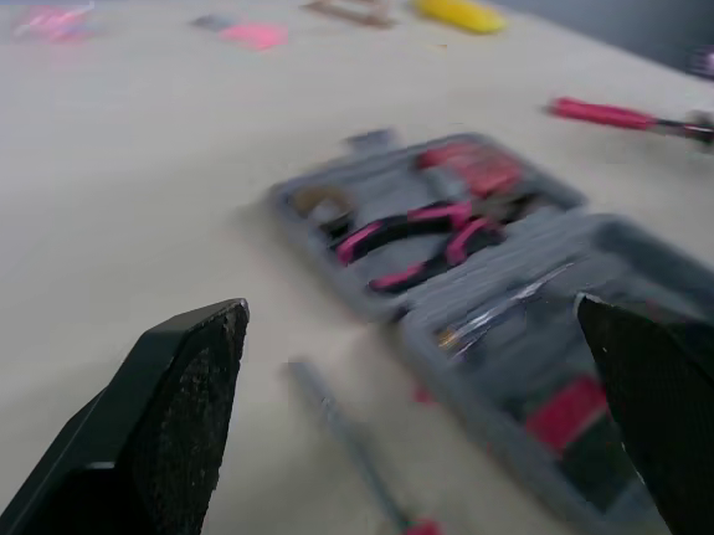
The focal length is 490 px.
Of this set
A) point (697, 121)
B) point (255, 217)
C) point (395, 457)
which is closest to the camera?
point (395, 457)

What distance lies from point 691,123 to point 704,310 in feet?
0.999

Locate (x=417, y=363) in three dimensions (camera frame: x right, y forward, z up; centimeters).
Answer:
(2.6, 20.9, -4.1)

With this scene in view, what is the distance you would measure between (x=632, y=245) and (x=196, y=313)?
0.284 m

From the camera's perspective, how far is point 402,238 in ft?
0.890

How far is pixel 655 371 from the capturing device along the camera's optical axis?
76 millimetres

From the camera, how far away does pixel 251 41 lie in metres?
0.545

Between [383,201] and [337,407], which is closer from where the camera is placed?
[337,407]

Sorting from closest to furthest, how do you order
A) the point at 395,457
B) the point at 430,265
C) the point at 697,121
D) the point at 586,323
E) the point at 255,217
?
the point at 586,323 < the point at 395,457 < the point at 430,265 < the point at 255,217 < the point at 697,121

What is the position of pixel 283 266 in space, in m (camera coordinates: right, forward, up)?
(-0.039, 0.261, 0.001)

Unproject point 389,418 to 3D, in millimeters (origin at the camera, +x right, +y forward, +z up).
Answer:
(13, 198, -61)

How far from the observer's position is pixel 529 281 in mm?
255

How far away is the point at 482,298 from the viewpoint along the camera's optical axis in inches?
9.46

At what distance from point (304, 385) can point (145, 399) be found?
149 mm

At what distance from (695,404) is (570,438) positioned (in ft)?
0.423

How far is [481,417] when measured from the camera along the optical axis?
0.604ft

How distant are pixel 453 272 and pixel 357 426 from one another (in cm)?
9.3

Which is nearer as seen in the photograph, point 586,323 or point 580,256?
point 586,323

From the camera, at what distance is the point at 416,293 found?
0.231m

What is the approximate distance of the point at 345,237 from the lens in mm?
264

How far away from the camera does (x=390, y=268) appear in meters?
0.251

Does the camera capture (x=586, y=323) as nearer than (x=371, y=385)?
Yes

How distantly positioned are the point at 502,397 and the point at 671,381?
0.135 m
